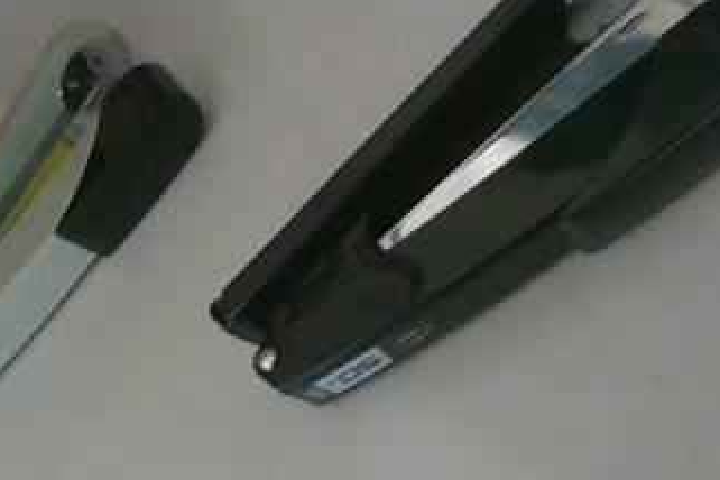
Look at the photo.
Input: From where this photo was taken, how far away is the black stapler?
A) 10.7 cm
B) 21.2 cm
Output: B)
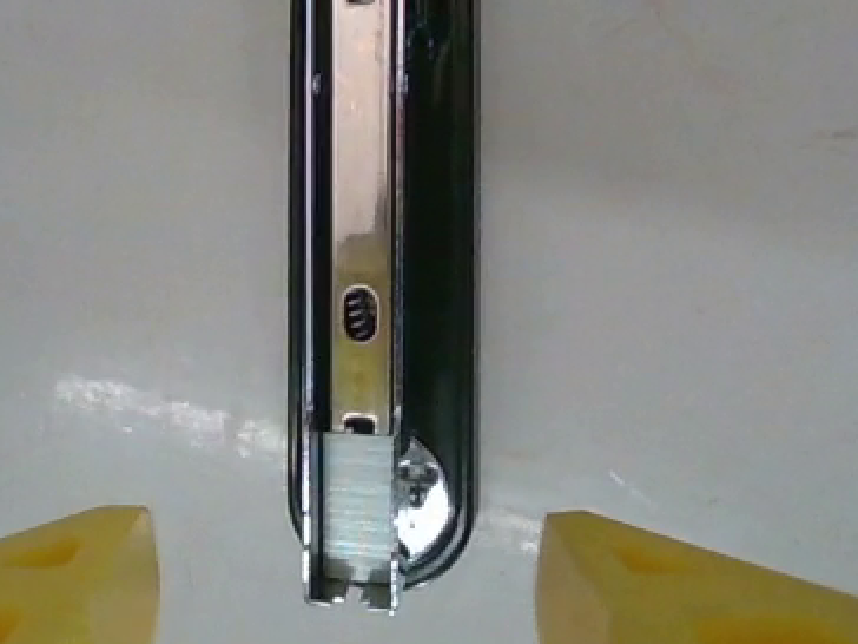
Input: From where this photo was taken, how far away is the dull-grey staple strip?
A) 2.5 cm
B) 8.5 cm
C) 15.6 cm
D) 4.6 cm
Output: C)
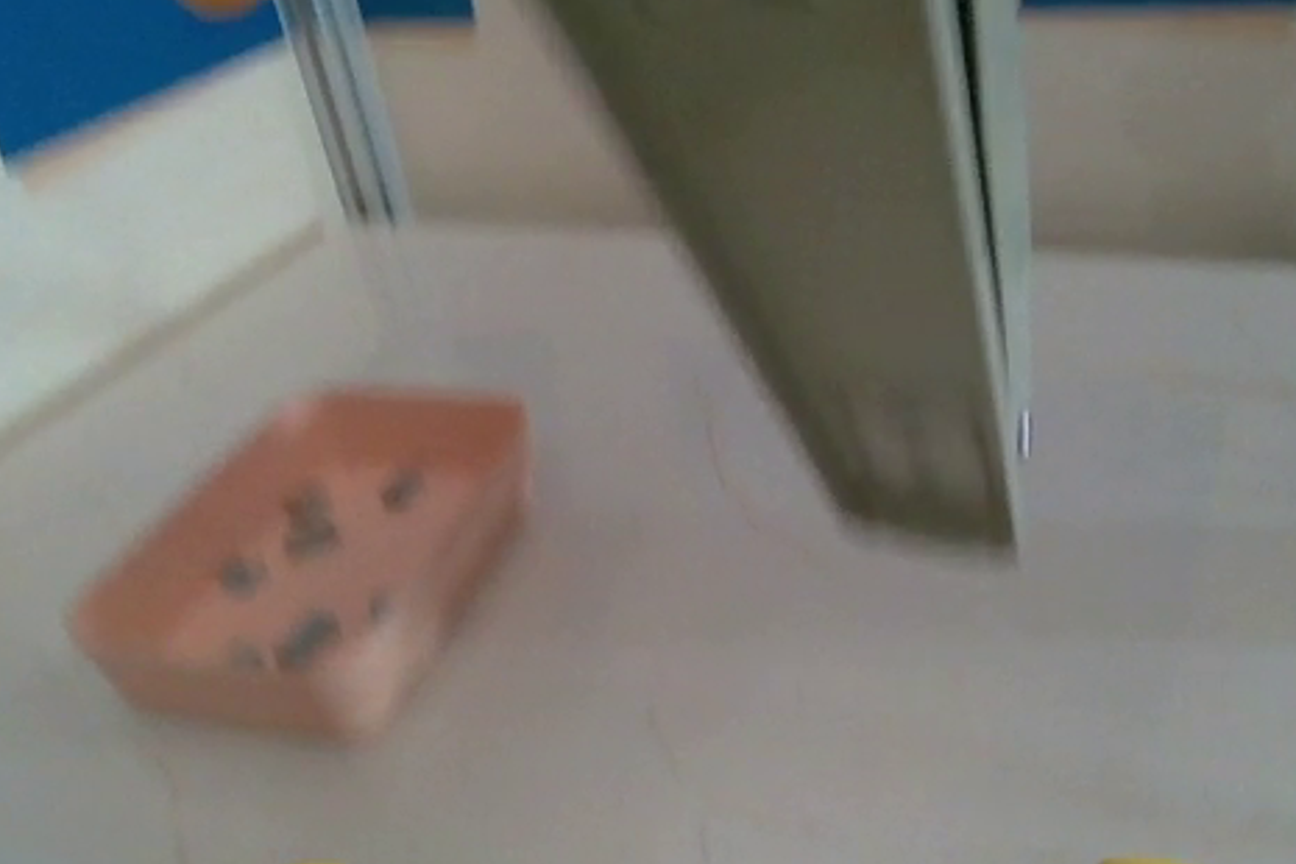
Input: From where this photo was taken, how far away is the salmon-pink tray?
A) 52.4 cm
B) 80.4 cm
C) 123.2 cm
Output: A)
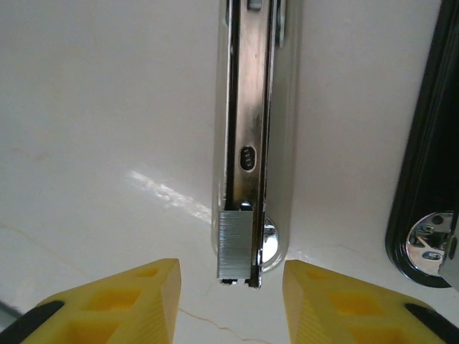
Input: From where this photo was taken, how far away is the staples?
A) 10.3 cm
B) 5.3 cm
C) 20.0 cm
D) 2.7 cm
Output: A)
